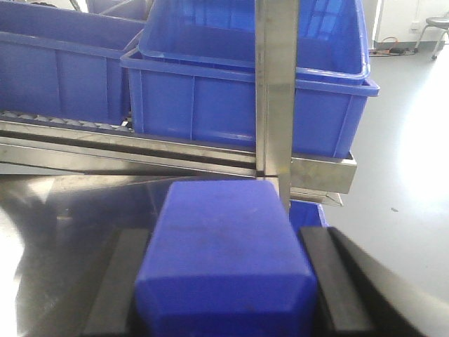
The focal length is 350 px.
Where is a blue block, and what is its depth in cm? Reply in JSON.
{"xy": [226, 269], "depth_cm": 7.9}
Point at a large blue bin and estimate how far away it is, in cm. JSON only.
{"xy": [61, 70], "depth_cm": 70.7}
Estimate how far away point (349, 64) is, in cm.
70.5
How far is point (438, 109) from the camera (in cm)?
276.9
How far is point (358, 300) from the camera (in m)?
0.079
